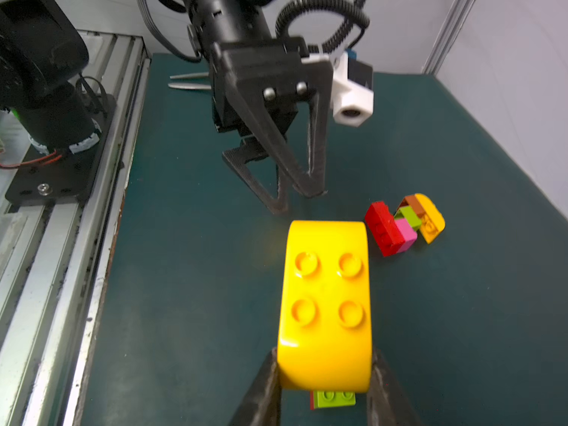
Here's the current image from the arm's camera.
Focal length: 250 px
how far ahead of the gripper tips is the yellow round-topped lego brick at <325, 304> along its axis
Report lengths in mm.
5 millimetres.
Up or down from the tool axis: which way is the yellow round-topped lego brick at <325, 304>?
Up.
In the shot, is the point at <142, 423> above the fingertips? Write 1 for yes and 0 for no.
0.
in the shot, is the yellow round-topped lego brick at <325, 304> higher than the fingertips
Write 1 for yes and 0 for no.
1.
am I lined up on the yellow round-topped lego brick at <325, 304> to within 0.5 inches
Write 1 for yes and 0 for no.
0
